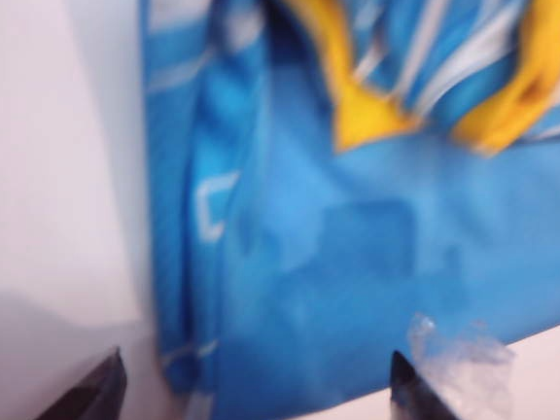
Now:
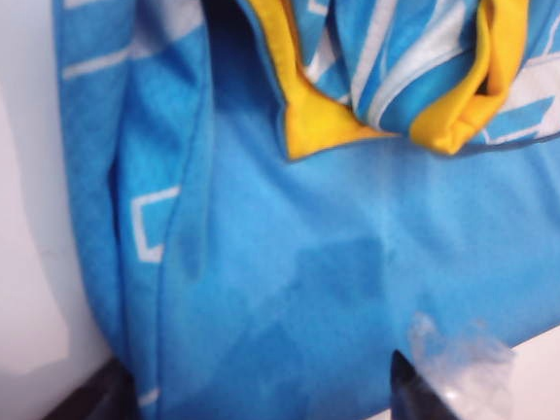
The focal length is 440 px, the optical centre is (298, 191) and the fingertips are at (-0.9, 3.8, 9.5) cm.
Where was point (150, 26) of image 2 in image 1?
[217, 40]
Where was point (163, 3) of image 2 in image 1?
[229, 21]
